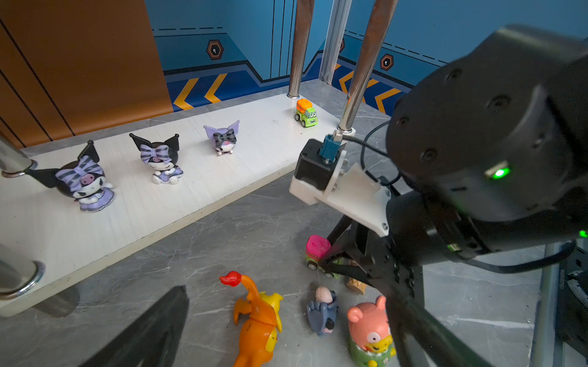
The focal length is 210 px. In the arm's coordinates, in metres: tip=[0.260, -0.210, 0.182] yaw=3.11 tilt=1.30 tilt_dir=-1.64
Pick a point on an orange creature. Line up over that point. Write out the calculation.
Orange creature: pixel (258, 338)
Where the gripper would land: (266, 360)
Error right in the picture ≈ -0.008 m
Error up in the picture ≈ 0.015 m
Picture right, in the arm's axes = (cos(yaw), sin(yaw)) = (cos(3.11), sin(3.11)) = (-1.000, 0.032)
Picture up, in the arm's axes = (-sin(yaw), cos(yaw)) = (-0.032, -1.000)
Move = error right * picture right + error up * picture up = -0.008 * (-1.000, 0.032) + 0.015 * (-0.032, -1.000) = (0.008, -0.015) m
New position = tip + move = (0.260, -0.210) + (0.008, -0.015) = (0.268, -0.225) m
Length of the move = sqrt(0.008^2 + (-0.015)^2) = 0.017 m
Already lined up (within 0.02 m)? 0.017 < 0.02, so yes
